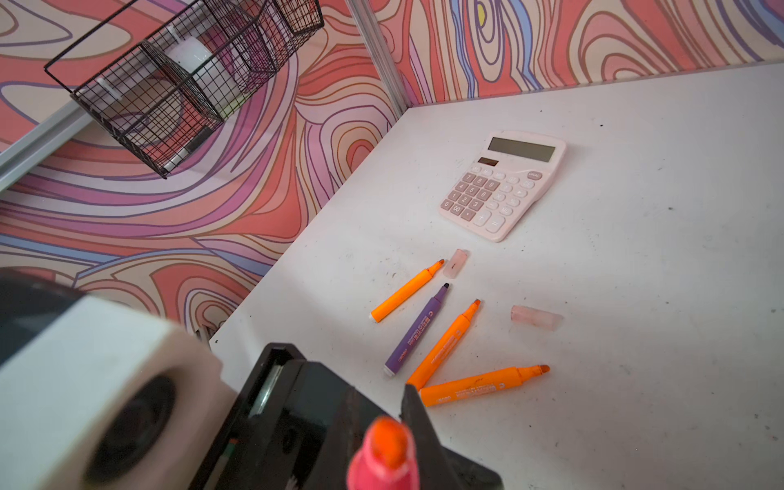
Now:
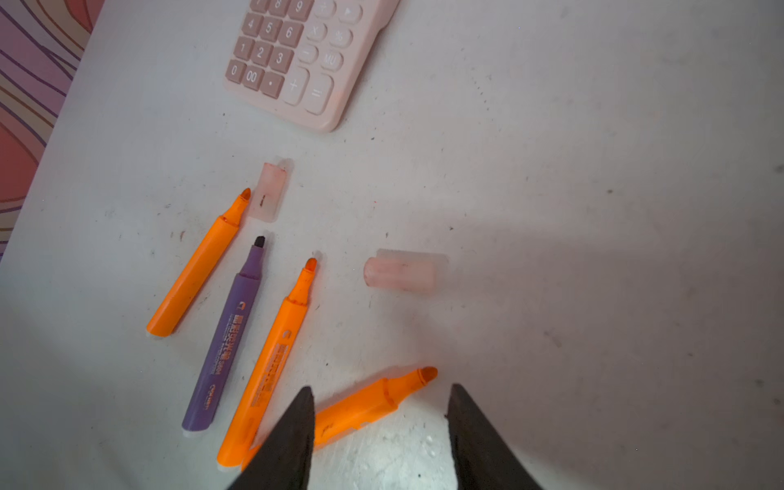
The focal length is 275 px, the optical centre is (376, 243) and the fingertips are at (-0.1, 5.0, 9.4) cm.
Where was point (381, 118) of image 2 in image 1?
[528, 242]
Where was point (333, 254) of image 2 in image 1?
[489, 301]
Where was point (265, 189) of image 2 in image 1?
[455, 261]
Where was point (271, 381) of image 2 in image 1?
[444, 354]
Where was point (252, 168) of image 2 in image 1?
[444, 250]
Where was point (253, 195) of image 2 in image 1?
[447, 262]
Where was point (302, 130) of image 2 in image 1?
[480, 238]
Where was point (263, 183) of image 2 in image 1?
[454, 258]
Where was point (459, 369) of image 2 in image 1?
[563, 374]
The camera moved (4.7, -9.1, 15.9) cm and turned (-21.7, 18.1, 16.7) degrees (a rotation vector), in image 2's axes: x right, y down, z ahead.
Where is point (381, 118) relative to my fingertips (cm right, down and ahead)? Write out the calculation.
Same point in image 1: (528, 242)
Lens distortion: small
Corrected for the turn = (528, 242) rotated by (21.7, -18.1, -16.7) degrees = (417, 107)
Disparity in x = 417 − 381 = 36 px
Pixels from centre = 417 − 376 = 41 px
Depth = (focal length × move right − pixels from centre × move ahead) / disparity = (275 × 4.7 − 41 × 15.9) / 36 = (1292.5 − 651.9) / 36 = 640.6 / 36 = 17.8 cm
Right of the camera ≈ 0.3 cm
Down from the camera ≈ -7.6 cm
From the fingertips = (right, down, depth) − fingertips = (0.3, -7.6, 17.8) − (-0.1, 5.0, 9.4) = (0.4, -12.6, 8.4) cm
Between the fingers? no
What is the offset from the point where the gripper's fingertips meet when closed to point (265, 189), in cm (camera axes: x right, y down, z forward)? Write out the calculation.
Same point in image 1: (455, 261)
Lens distortion: small
Corrected for the turn = (455, 261) rotated by (21.7, -18.1, -16.7) degrees = (354, 144)
Disparity in x = 354 − 265 = 89 px
Pixels from centre = 354 − 376 = -22 px
Depth = (focal length × move right − pixels from centre × move ahead) / disparity = (275 × 4.7 − (-22) × 15.9) / 89 = (1292.5 − (-349.8)) / 89 = 1642.3 / 89 = 18.5 cm
Right of the camera ≈ -7.4 cm
Down from the camera ≈ -3.4 cm
From the fingertips = (right, down, depth) − fingertips = (-7.4, -3.4, 18.5) − (-0.1, 5.0, 9.4) = (-7.3, -8.4, 9.1) cm
Between the fingers? no
